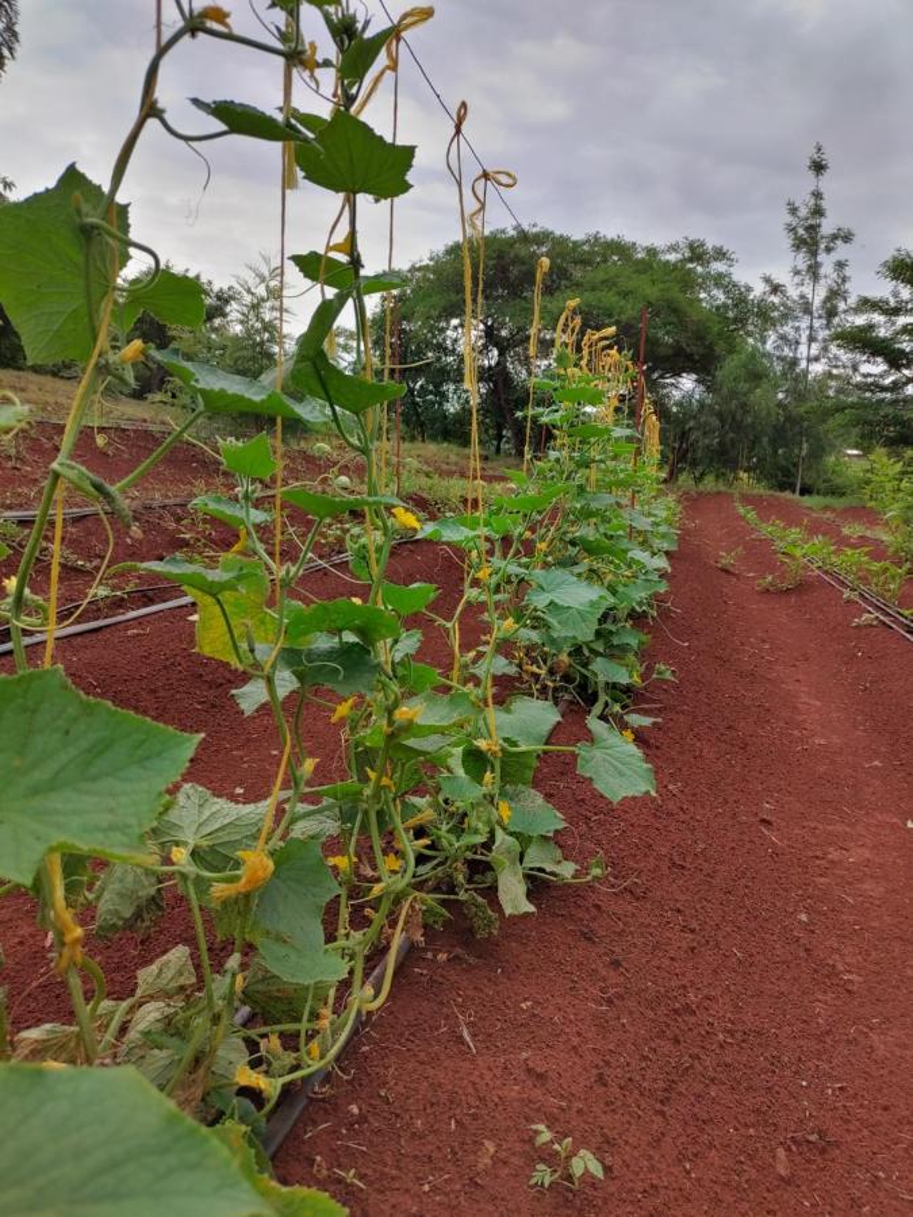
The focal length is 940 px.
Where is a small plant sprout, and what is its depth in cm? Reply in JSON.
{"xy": [563, 1162], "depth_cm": 103.8}
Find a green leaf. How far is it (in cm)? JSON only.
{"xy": [230, 390], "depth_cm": 78.4}
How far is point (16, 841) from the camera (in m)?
0.557
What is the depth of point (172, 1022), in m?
0.940
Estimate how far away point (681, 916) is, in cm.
153.0
